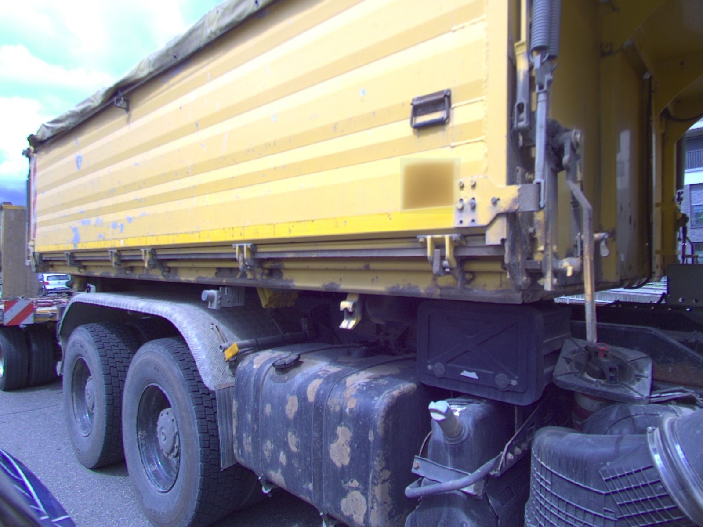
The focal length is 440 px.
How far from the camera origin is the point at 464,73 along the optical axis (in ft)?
3.73

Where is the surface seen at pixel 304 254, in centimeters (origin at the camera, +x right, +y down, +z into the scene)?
(-16, -3, 156)

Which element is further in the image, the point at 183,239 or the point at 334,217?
the point at 183,239

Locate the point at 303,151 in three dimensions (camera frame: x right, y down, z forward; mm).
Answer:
(-202, -462, 1864)

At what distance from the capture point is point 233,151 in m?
1.60

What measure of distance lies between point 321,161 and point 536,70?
3.35 ft

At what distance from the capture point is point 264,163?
1918 mm

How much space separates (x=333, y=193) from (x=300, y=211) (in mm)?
158

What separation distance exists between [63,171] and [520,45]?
3.59m

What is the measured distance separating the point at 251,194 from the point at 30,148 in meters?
3.47

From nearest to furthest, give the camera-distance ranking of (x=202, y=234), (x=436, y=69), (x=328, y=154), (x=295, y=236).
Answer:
(x=436, y=69) → (x=295, y=236) → (x=328, y=154) → (x=202, y=234)

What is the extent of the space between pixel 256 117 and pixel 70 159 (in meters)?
2.49

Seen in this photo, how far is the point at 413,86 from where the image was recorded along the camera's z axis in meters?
1.29

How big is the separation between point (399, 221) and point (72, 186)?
277cm

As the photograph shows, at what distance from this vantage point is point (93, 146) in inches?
116

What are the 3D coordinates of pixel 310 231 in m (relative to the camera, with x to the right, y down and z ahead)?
(-0.14, -0.11, 1.54)

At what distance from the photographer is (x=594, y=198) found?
120 cm

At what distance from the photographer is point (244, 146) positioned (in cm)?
165

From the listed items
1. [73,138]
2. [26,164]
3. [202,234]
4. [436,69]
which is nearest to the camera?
[436,69]

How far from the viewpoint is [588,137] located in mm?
1218

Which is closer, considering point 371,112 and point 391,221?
point 371,112

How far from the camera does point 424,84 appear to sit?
1.28 m

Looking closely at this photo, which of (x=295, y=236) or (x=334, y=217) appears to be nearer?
(x=295, y=236)
